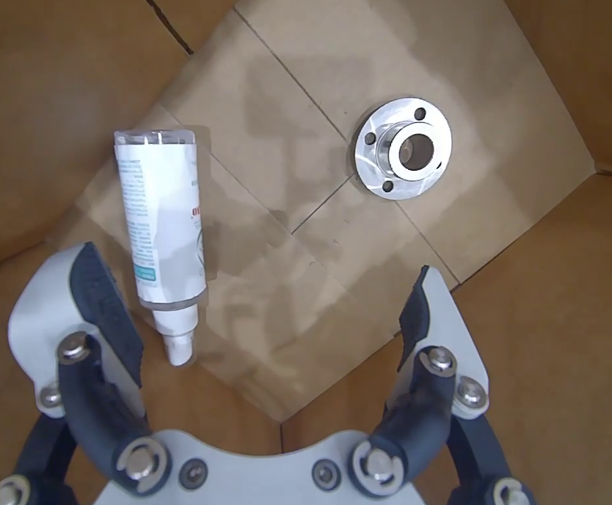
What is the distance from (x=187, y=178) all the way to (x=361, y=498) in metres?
0.143

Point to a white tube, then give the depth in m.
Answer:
(161, 221), 0.147 m

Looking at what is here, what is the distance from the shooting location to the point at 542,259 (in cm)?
19.5

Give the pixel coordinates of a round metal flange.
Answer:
(400, 152)

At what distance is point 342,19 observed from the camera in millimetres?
167

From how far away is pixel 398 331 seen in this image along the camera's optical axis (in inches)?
9.29

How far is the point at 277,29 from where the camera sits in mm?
164

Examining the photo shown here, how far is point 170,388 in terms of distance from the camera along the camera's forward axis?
0.606 feet

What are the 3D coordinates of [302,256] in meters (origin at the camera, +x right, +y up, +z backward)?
(-0.003, -0.002, -0.208)

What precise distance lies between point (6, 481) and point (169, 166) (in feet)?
0.414

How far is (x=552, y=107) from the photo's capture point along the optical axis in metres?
0.197

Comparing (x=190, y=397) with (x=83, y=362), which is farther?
(x=190, y=397)

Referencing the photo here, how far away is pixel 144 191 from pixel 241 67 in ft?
0.287

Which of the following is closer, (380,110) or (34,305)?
(34,305)

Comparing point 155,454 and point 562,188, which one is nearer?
point 155,454

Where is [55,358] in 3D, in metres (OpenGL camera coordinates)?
(-0.067, -0.029, -0.074)

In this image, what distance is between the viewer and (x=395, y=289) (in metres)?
0.224

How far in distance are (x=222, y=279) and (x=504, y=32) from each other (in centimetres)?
21.8

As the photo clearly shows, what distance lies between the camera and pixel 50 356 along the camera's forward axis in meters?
0.074
